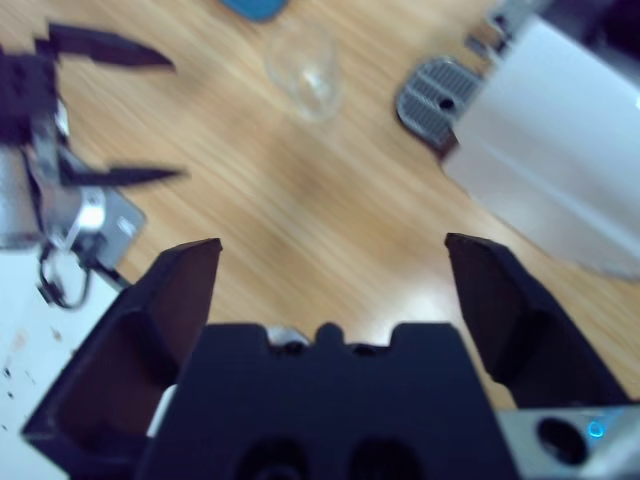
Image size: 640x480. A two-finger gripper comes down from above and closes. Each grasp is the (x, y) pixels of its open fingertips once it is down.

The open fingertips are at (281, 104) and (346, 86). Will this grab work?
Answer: Yes

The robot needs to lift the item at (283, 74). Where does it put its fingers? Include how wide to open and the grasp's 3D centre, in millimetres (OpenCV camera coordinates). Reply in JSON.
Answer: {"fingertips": [[280, 97], [345, 64]], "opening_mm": 90, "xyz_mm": [-20, -217, 370]}

